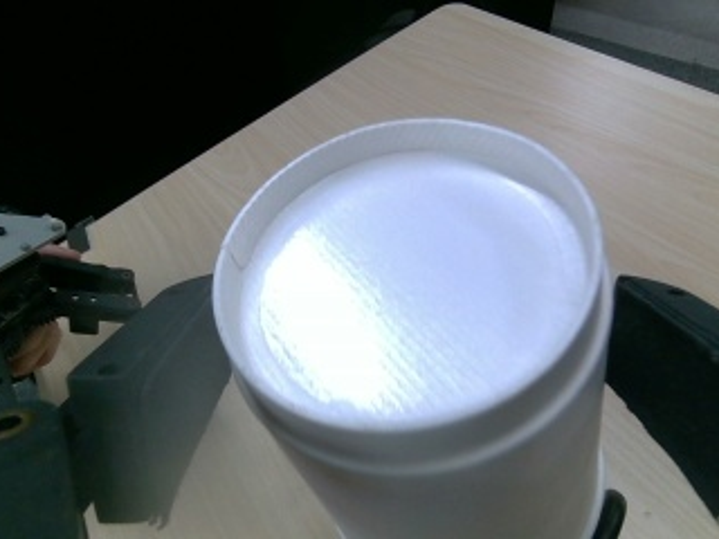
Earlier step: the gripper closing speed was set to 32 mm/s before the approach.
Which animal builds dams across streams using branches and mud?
The beaver.

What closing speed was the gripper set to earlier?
The gripper closing speed was set to 32 mm/s.

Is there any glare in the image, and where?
Yes, on the white object's flat top.

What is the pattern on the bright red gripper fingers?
The fingers are plain and dark, not red.

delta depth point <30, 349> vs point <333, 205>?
Around 0.210 m.

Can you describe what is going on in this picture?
A white cylindrical container with a recessed, shiny top sits between two dark gripper fingers above a light wood-look table. Part of another mechanical device shows at the left edge. The area beyond the table is mostly dark.

